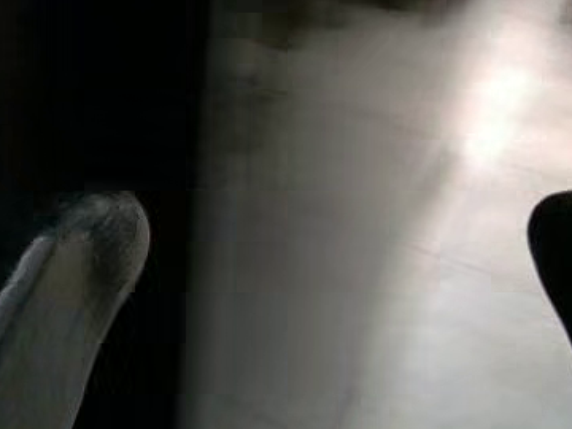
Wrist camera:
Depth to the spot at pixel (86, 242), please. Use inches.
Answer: 3.3 inches.
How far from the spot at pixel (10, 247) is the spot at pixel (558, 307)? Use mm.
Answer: 78 millimetres.
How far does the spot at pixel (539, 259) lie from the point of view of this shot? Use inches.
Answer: 4.1 inches.
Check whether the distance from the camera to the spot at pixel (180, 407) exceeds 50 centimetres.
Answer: No.
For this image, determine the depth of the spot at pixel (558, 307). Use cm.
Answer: 9.9 centimetres.
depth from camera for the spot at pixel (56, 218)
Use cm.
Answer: 8.0 centimetres.
